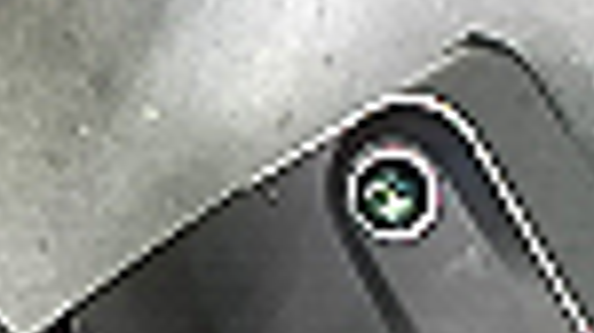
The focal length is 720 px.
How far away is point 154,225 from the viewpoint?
2.827 feet

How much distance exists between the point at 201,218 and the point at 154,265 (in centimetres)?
11.1

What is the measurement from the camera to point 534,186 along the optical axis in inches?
15.67

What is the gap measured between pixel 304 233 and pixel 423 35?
0.30 m

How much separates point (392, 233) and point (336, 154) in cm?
6.0

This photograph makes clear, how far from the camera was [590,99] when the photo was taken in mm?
605

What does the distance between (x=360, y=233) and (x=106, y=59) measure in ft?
1.74

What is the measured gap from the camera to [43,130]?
3.046 ft

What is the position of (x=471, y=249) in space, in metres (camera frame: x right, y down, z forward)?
(0.096, 0.046, 0.385)

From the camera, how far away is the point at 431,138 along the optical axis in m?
0.39

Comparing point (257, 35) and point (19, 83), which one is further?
point (19, 83)

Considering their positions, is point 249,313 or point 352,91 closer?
point 249,313

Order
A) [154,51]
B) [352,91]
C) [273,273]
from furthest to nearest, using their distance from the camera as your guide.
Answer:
[154,51], [352,91], [273,273]

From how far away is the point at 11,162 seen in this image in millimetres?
966

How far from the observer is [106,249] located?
90.7 centimetres

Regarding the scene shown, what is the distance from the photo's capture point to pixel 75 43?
87.9cm

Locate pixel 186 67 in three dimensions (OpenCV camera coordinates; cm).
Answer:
(-12.0, -10.7, 80.6)

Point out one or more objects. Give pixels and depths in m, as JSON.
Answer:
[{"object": "white-ringed round fitting", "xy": [392, 194], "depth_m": 0.392}, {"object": "dark plate", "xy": [217, 297], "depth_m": 0.492}]
